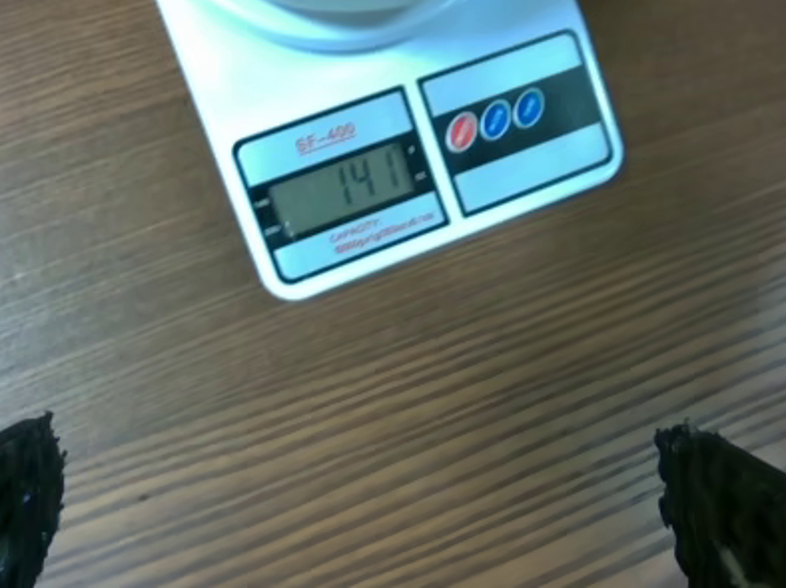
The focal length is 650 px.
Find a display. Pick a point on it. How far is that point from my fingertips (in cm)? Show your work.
Where the fingertips would meet: at (370, 459), depth ~ 9.5 cm
Display: at (328, 196), depth ~ 23.8 cm
Ahead = object depth - fingertip depth = 23.8 - 9.5 = 14.3 cm
Right of the fingertips ~ -1.7 cm
Down from the fingertips ~ -4.6 cm
Straight-line distance = sqrt(ahead**2 + right**2 + down**2) = sqrt(14.3**2 + (-1.7)**2 + (-4.6)**2) = 15.1 cm
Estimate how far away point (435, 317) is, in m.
0.26
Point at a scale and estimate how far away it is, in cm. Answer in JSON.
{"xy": [407, 122], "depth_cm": 24.3}
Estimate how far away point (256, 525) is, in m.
0.25
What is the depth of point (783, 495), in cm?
7.4
